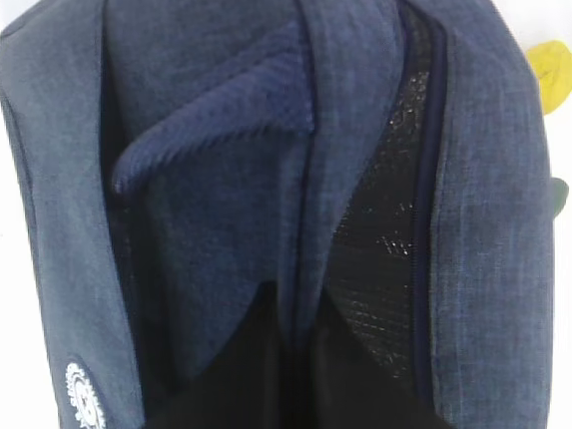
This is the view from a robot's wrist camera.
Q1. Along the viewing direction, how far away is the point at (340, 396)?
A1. Depth: 74 millimetres.

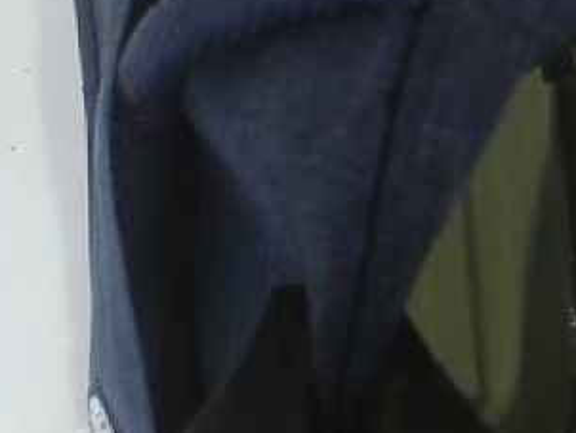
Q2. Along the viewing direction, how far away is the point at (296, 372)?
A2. Depth: 96 millimetres.

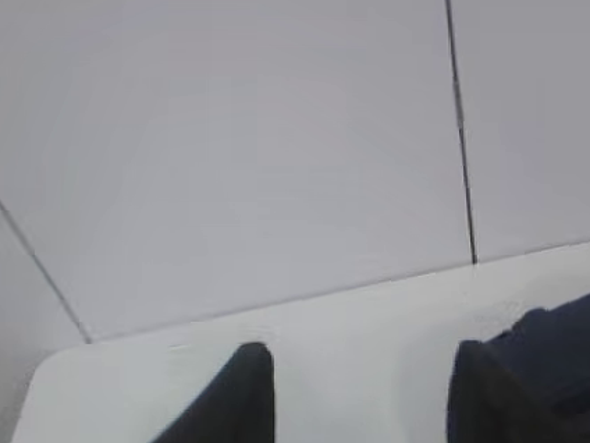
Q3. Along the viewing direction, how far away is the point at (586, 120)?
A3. Depth: 535 millimetres.

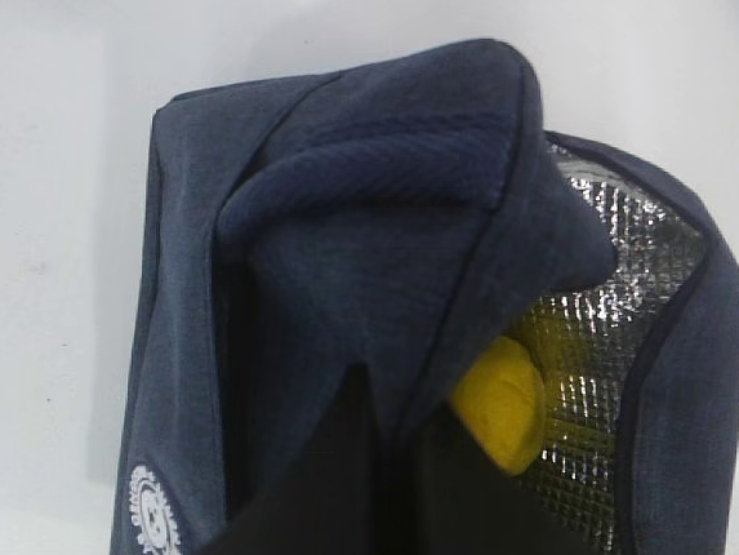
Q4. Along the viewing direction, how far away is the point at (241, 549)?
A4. Depth: 66 millimetres.

